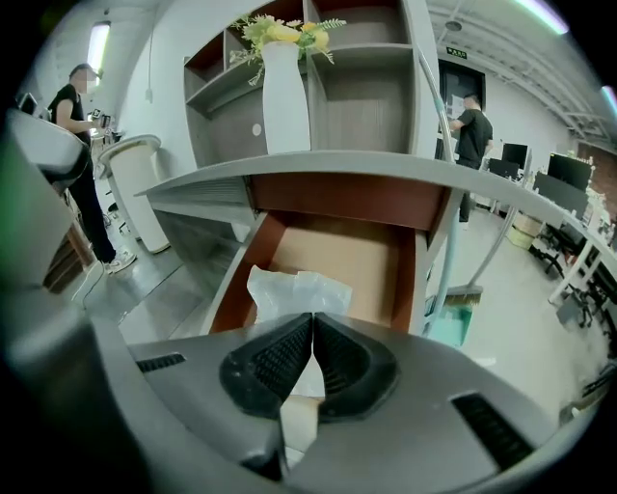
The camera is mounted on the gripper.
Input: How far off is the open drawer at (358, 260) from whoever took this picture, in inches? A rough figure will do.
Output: Approximately 7in.
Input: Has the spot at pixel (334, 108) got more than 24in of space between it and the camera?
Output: Nope
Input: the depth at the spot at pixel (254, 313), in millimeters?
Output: Its depth is about 179mm.
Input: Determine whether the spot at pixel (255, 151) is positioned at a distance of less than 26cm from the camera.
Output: Nope
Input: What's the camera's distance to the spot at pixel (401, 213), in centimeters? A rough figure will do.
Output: 12cm or so.
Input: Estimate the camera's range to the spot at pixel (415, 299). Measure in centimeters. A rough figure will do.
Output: About 11cm.
